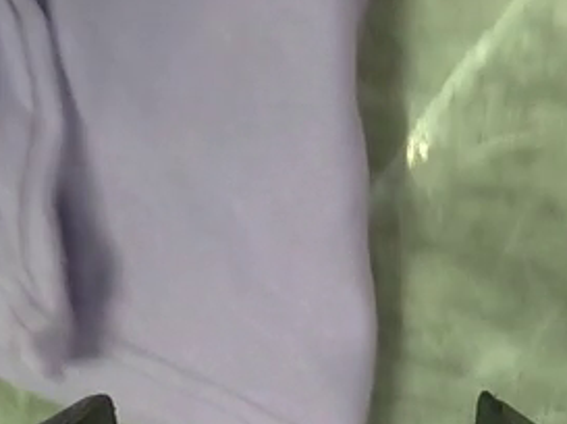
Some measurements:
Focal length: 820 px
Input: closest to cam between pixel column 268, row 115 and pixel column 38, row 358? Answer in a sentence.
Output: Comparing how far pixel column 268, row 115 and pixel column 38, row 358 are from the camera, the nearer is pixel column 268, row 115.
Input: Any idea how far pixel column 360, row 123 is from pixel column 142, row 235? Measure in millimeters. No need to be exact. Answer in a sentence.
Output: As the crow flies, pixel column 360, row 123 to pixel column 142, row 235 is 76mm.
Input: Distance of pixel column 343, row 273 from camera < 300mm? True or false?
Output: true
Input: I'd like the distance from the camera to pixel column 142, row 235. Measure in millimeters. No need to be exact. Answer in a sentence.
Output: From the viewpoint of this photo, pixel column 142, row 235 is 242mm away.
